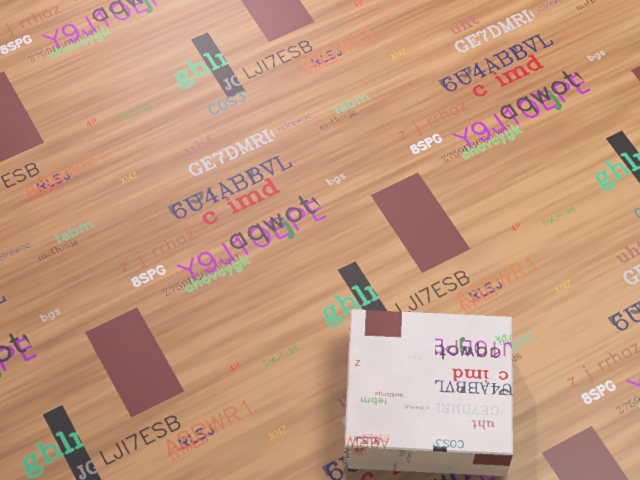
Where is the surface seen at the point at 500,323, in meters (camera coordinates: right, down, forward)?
(0.089, 0.041, 0.819)

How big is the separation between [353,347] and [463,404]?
0.061 meters

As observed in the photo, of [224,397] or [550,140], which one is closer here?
[224,397]

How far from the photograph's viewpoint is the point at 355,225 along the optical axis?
0.879m

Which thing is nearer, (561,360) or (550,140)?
(561,360)

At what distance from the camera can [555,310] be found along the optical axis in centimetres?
85.6

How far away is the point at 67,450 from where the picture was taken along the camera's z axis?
0.816 meters

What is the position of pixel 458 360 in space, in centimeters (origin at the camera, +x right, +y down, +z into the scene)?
(6.8, 5.9, 80.9)

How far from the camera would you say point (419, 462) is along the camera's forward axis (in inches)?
31.49

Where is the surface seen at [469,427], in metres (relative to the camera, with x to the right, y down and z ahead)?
(0.072, 0.090, 0.792)

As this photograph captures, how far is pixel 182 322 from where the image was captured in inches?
33.48

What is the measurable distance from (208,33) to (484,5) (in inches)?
6.27

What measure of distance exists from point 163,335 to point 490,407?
173mm

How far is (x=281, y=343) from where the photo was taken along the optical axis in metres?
0.845

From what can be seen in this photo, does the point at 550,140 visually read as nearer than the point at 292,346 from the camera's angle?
No

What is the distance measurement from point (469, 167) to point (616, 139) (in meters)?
0.084

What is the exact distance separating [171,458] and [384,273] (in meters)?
0.149

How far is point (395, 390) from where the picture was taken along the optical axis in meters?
0.801

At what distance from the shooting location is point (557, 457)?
0.816 metres

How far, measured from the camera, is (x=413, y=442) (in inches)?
31.01
